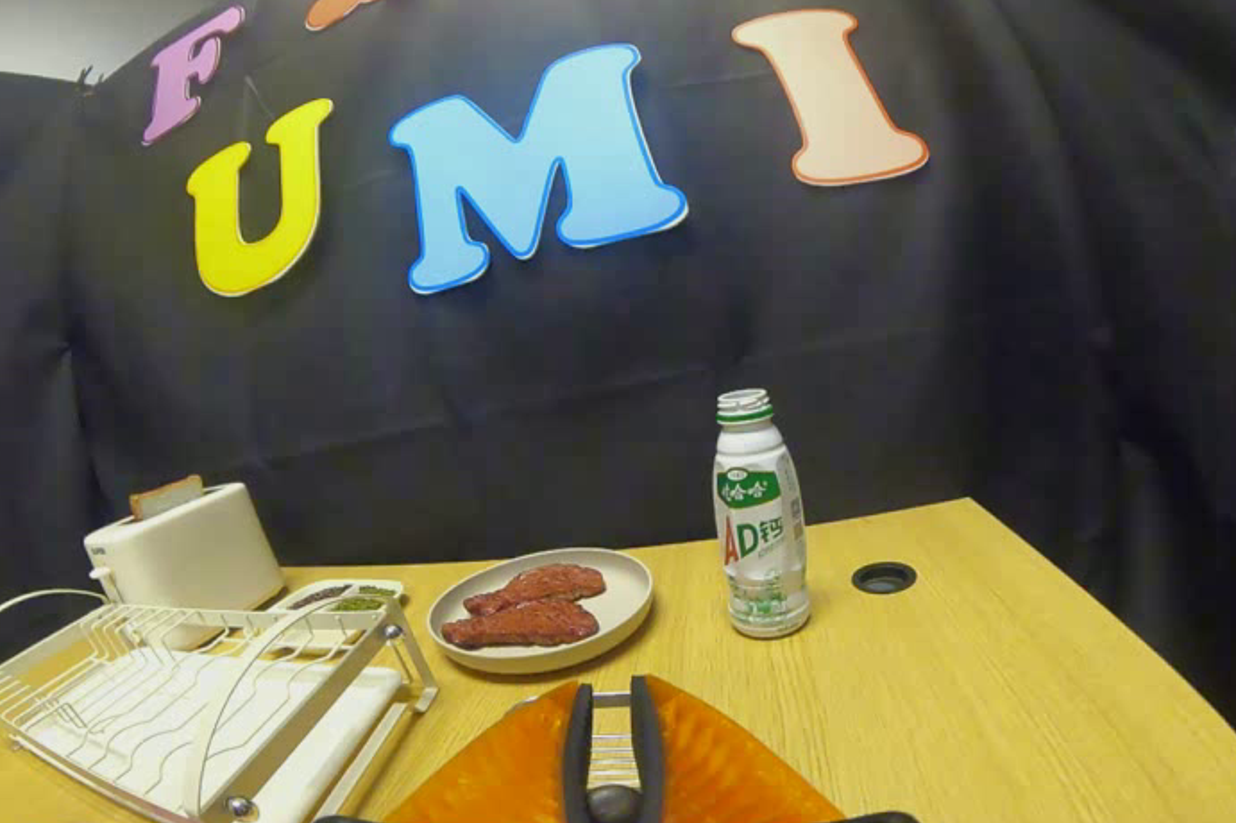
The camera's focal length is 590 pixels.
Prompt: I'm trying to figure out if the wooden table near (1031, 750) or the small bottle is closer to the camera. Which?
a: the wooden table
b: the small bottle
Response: a

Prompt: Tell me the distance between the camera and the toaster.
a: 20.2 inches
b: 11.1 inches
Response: a

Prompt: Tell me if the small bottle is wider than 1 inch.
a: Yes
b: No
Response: a

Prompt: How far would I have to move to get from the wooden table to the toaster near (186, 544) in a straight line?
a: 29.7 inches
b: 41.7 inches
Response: a

